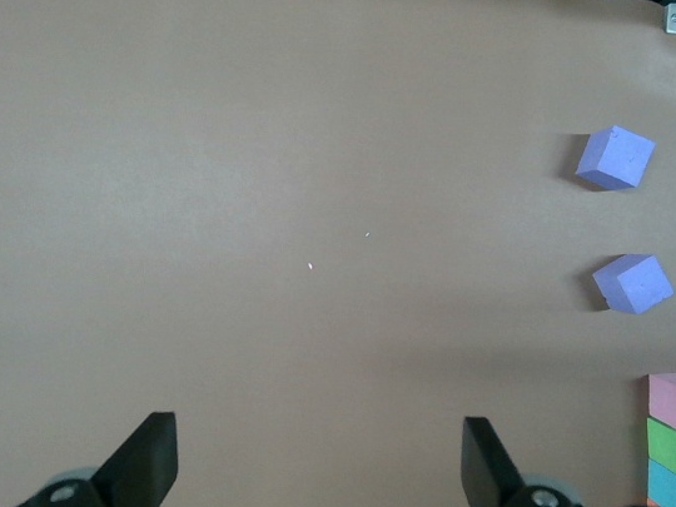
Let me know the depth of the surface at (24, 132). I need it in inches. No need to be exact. Maybe 26 inches.
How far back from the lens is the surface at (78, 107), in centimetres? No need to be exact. I'd estimate 67 centimetres.
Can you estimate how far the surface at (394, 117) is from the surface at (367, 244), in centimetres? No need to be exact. The distance is about 18 centimetres.
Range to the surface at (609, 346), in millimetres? I'd say 680 millimetres.
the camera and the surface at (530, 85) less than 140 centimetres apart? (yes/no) yes
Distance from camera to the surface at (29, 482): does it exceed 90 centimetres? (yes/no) no
